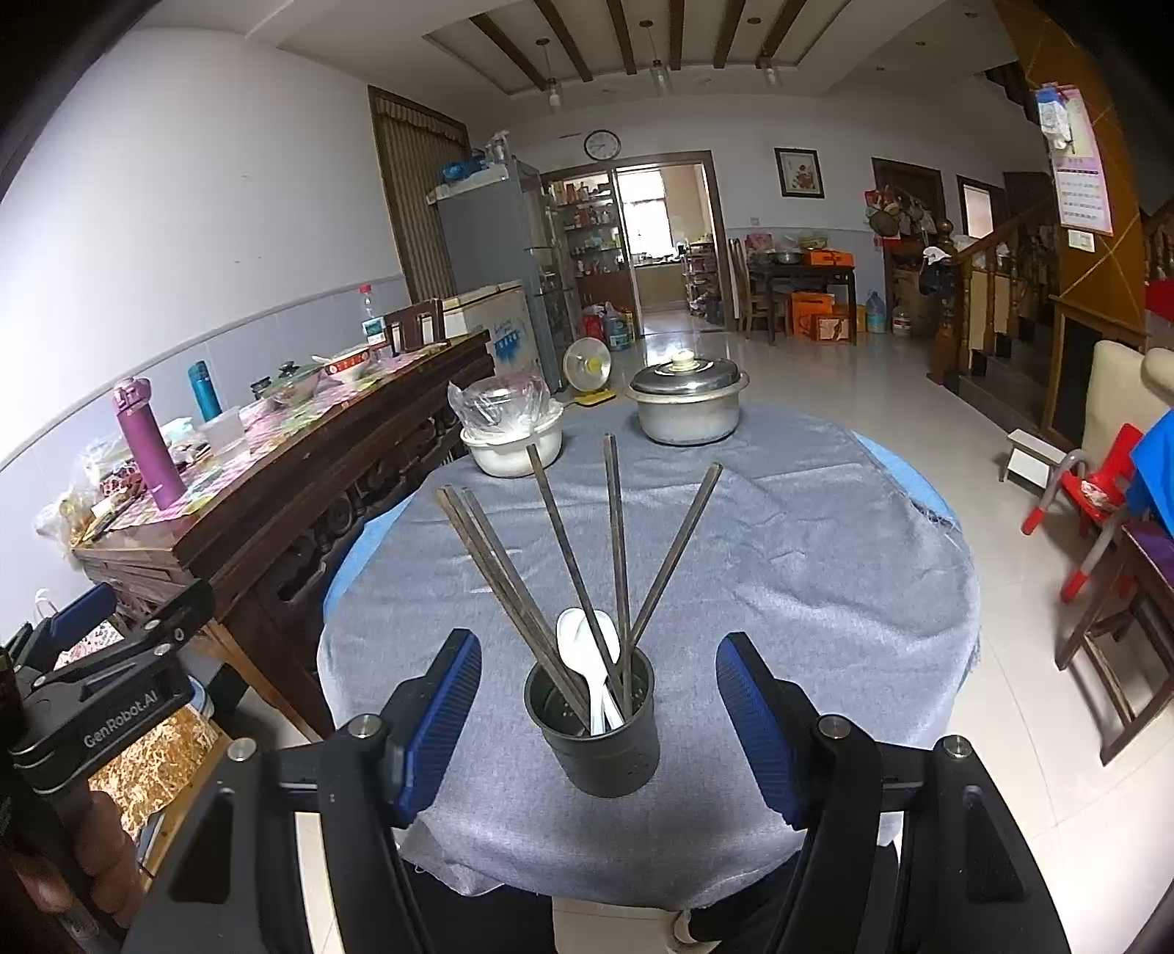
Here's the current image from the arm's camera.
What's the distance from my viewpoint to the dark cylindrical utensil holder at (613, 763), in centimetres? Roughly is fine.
25 cm
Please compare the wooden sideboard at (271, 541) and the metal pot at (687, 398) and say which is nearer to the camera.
the wooden sideboard
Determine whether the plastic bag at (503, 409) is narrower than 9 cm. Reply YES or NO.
NO
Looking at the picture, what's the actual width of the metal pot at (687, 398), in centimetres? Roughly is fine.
19 cm
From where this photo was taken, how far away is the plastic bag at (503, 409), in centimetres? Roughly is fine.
69 cm
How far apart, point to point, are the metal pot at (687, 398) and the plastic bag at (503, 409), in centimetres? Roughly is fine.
29 cm
